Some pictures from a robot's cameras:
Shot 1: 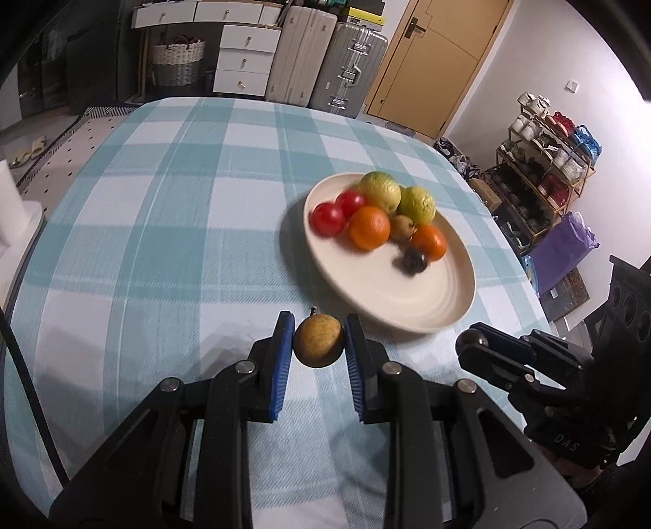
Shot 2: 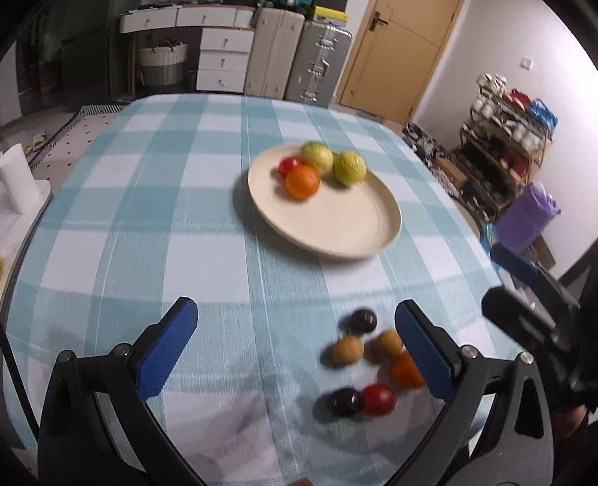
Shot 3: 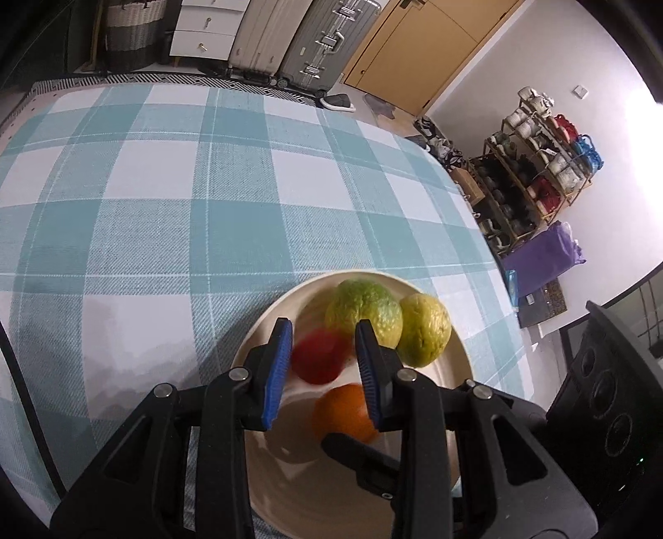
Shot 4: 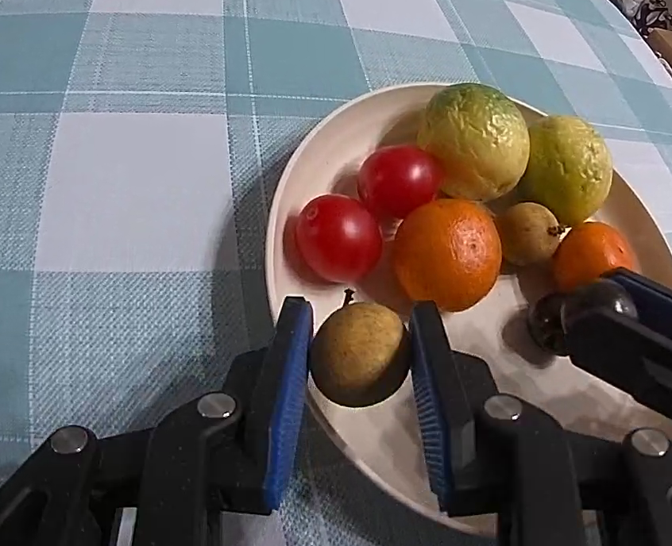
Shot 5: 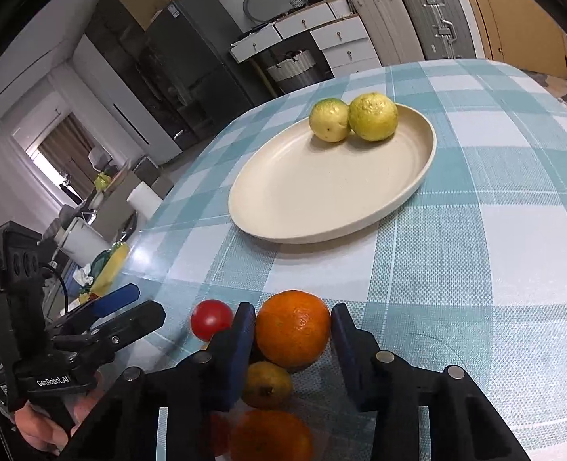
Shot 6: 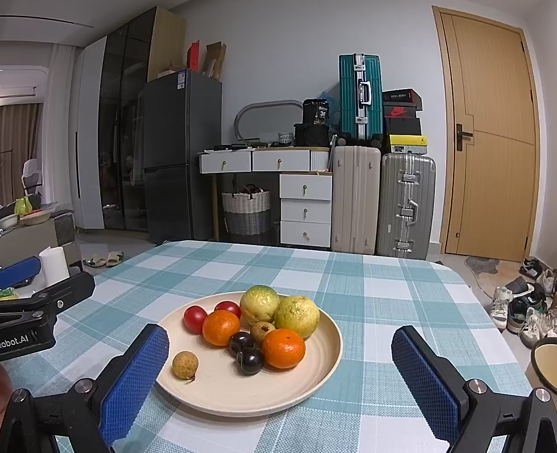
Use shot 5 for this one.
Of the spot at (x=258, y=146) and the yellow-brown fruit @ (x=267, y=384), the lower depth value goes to the yellow-brown fruit @ (x=267, y=384).
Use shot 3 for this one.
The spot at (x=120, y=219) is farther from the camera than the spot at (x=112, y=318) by 27 millimetres.
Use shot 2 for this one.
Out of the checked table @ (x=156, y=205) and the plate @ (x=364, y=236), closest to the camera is the checked table.
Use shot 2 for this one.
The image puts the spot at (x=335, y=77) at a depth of 1364 millimetres.
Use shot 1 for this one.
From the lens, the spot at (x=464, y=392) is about 62 millimetres away.
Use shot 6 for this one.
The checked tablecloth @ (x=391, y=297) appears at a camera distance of 376 millimetres.
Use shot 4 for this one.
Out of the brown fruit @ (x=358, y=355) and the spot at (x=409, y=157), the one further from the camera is the spot at (x=409, y=157).
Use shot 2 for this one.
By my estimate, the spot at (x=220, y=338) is 171 millimetres from the camera.
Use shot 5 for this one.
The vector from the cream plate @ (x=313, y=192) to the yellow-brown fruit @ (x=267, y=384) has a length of 160 millimetres.
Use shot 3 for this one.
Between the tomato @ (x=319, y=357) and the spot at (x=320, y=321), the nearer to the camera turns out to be the tomato @ (x=319, y=357).
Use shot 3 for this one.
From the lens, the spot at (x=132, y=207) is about 142 millimetres away.
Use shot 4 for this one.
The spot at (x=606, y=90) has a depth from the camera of 312 millimetres.
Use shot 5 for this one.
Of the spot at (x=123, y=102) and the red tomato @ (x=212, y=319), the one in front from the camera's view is the red tomato @ (x=212, y=319).
